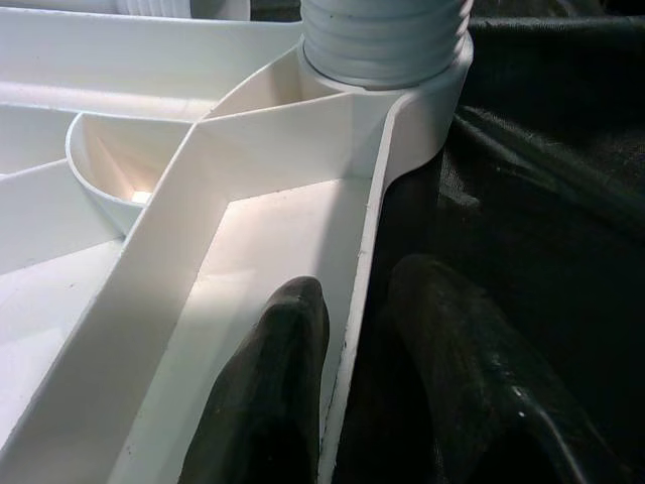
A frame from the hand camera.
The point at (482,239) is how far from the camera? 13.9cm.
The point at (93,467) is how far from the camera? 9.7cm.
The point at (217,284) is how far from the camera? 14.0cm.
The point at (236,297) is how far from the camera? 13.6cm.
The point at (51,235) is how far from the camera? 14.4cm.
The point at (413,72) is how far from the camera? 13.0cm.
